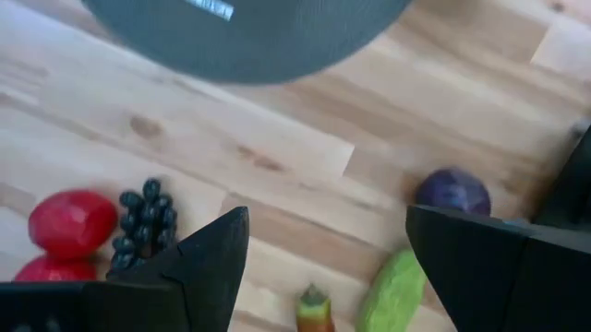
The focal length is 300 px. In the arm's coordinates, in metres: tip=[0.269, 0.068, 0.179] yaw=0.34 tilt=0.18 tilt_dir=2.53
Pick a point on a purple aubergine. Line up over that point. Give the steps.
Purple aubergine: at (450, 189)
Spot straight below the gripper: (330, 143)
Error right in the picture ≈ 0.102 m
Error up in the picture ≈ -0.031 m
Picture right, in the arm's axes = (cos(yaw), sin(yaw)) = (cos(0.34), sin(0.34)) = (0.943, 0.333)
Picture up, in the arm's axes = (-sin(yaw), cos(yaw)) = (-0.333, 0.943)
Move = error right × picture right + error up × picture up = 0.102 × (0.943, 0.333) + (-0.031) × (-0.333, 0.943) = (0.107, 0.005) m
Goal = tip + move = (0.269, 0.068) + (0.107, 0.005) = (0.376, 0.073) m
Length of the move = √(0.107² + 0.005²) = 0.107 m
Lined up before moving (within 0.02 m)? 0.107 ≥ 0.02, so no
